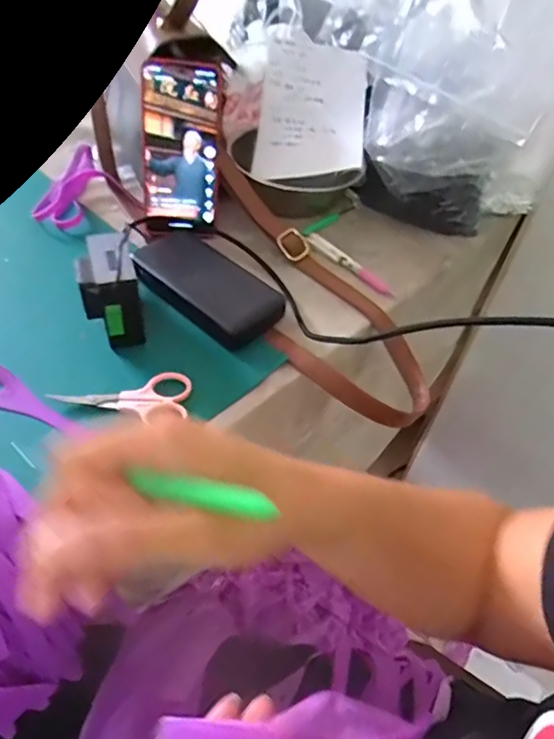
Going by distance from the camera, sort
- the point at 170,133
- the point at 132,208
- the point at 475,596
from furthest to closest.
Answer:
the point at 132,208 > the point at 170,133 > the point at 475,596

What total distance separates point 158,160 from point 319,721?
512 mm

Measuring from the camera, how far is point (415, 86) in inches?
22.85

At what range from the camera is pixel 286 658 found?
1.612ft

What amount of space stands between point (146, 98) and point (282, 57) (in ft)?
0.72

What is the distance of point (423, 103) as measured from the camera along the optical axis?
58.3cm

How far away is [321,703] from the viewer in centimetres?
31.9

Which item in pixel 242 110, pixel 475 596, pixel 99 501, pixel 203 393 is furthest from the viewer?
pixel 242 110

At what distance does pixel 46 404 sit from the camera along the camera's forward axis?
42.3 centimetres

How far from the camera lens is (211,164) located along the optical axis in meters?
0.57

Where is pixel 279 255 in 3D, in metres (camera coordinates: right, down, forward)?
(0.003, -0.121, 0.577)

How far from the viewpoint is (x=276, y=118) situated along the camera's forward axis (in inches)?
26.13

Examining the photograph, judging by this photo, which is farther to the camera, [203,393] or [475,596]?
[203,393]

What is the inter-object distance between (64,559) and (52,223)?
1.596 ft

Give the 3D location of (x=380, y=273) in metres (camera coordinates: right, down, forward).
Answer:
(0.117, -0.108, 0.607)

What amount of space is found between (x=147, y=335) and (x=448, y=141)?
0.38m

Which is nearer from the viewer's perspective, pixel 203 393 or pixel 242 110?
pixel 203 393

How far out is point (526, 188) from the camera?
2.150 ft

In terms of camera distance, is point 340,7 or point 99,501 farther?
point 340,7

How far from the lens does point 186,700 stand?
1.487ft

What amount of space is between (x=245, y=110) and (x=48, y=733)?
0.73 m

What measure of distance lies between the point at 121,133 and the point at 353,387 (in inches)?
18.54

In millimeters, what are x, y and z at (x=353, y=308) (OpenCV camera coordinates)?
(76, -62, 542)
